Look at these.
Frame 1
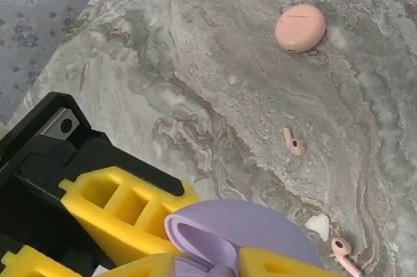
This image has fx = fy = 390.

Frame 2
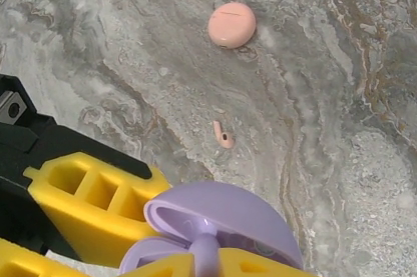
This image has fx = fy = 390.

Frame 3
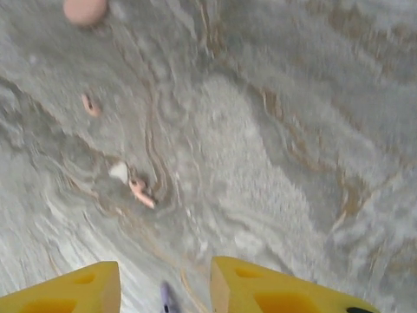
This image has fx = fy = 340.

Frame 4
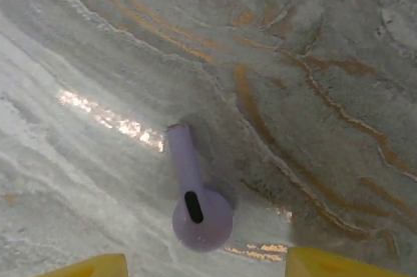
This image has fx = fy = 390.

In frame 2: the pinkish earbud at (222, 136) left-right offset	2.0 cm right
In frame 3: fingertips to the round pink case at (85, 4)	8.0 cm left, 5.6 cm up, 32.2 cm forward
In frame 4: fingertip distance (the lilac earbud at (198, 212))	1.4 cm
